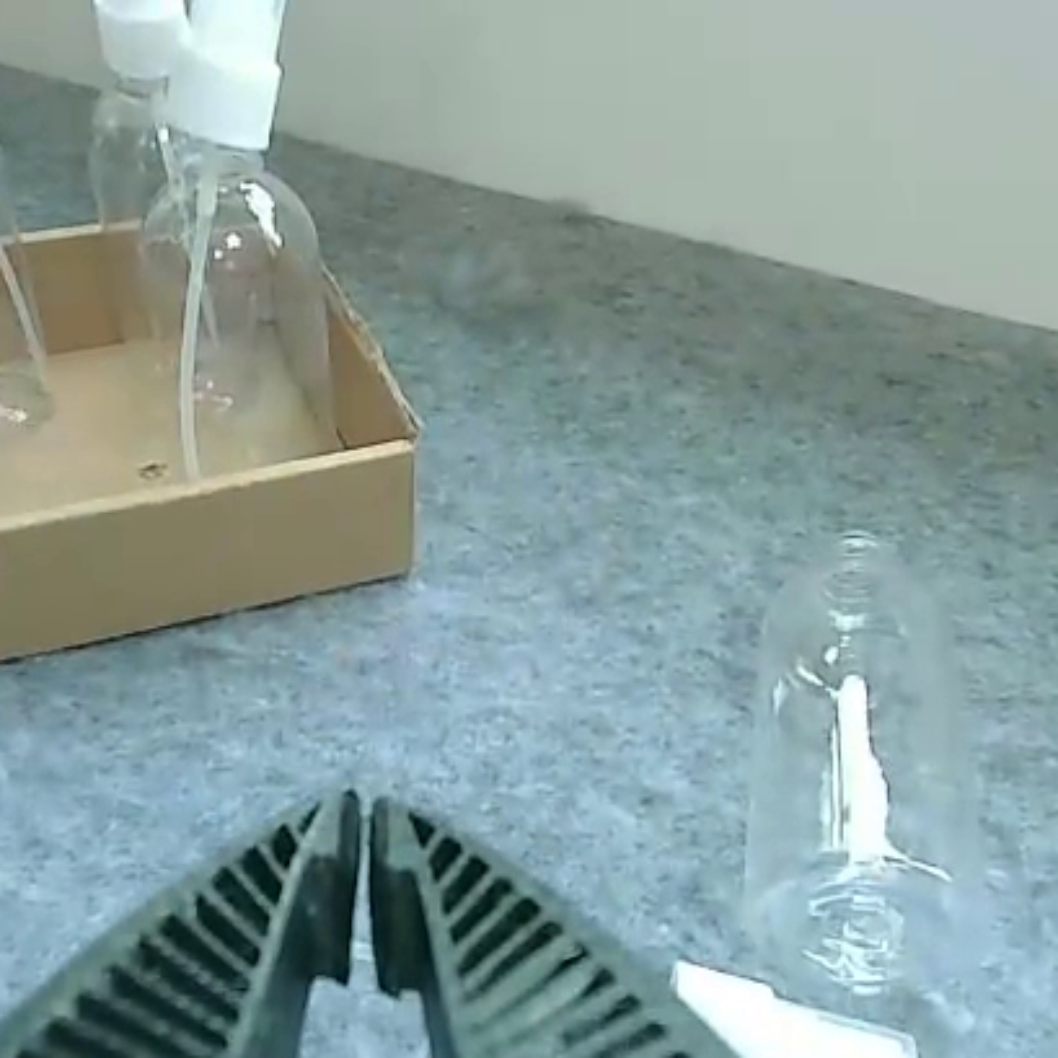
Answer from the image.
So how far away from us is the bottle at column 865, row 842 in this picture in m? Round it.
Approx. 0.24 meters.
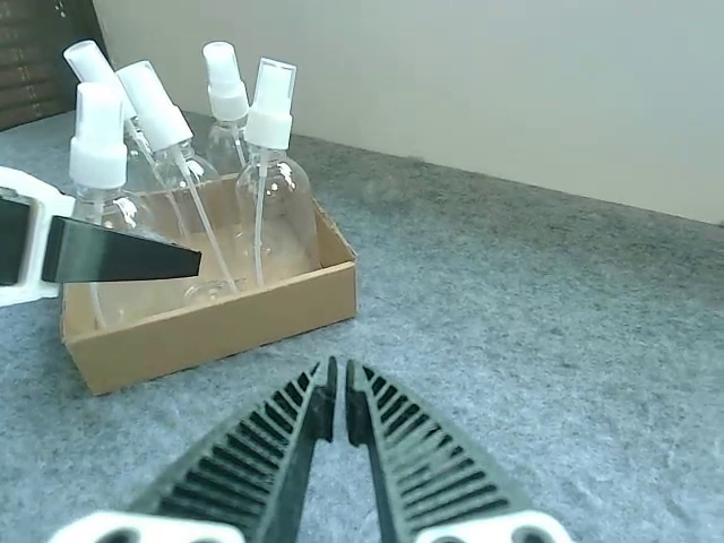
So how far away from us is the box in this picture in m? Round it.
Approx. 0.27 meters.
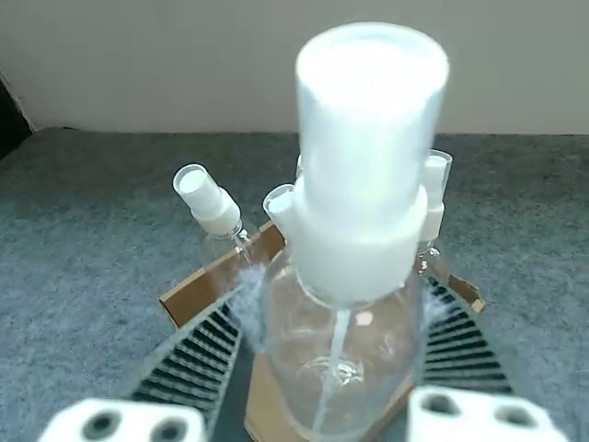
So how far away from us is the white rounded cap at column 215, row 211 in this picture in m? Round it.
Approx. 0.22 meters.
